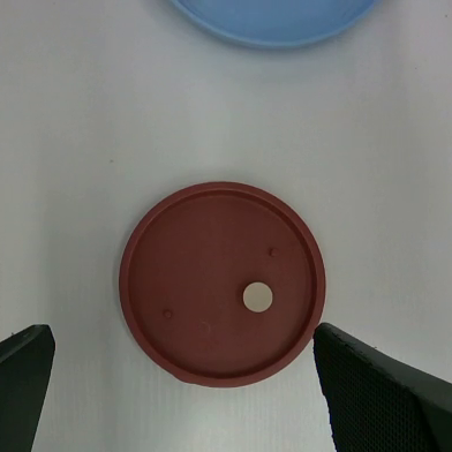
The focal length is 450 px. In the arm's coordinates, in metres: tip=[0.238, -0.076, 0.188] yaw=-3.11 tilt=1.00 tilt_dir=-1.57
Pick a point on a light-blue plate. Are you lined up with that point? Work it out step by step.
Light-blue plate: at (258, 23)
Spot straight below the gripper: (173, 334)
Gap right in the picture ≈ 0.066 m
Gap up in the picture ≈ 0.233 m
Picture right, in the arm's axes = (cos(yaw), sin(yaw)) = (cos(-3.11), sin(-3.11)) = (-1.000, -0.032)
Picture up, in the arm's axes = (-sin(yaw), cos(yaw)) = (0.032, -1.000)
Move = gap right · picture right + gap up · picture up = 0.066 · (-1.000, -0.032) + 0.233 · (0.032, -1.000) = (-0.059, -0.235) m
New position = tip + move = (0.238, -0.076) + (-0.059, -0.235) = (0.179, -0.311) m
Length of the move = √((-0.059)² + (-0.235)²) = 0.242 m
Lined up (within 0.02 m)? 0.242 ≥ 0.02, so no
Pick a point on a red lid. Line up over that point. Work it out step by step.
Red lid: at (215, 239)
Spot straight below the gripper: (173, 334)
Gap right in the picture ≈ 0.030 m
Gap up in the picture ≈ 0.068 m
Picture right, in the arm's axes = (cos(yaw), sin(yaw)) = (cos(-3.11), sin(-3.11)) = (-1.000, -0.032)
Picture up, in the arm's axes = (-sin(yaw), cos(yaw)) = (0.032, -1.000)
Move = gap right · picture right + gap up · picture up = 0.030 · (-1.000, -0.032) + 0.068 · (0.032, -1.000) = (-0.028, -0.069) m
New position = tip + move = (0.238, -0.076) + (-0.028, -0.069) = (0.210, -0.145) m
Length of the move = √((-0.028)² + (-0.069)²) = 0.074 m
Lined up before moving (within 0.02 m)? 0.074 ≥ 0.02, so no
